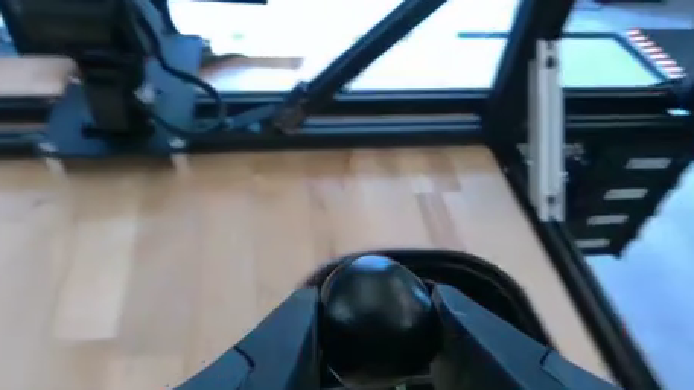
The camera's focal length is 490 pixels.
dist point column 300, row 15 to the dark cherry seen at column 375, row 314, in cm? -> ~65.5 cm
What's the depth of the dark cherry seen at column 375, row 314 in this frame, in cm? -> ~9.4 cm
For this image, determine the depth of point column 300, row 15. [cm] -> ~68.8 cm
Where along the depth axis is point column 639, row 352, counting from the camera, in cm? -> ~34.5 cm
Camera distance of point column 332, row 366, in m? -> ~0.097 m
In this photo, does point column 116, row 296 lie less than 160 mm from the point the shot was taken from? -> no
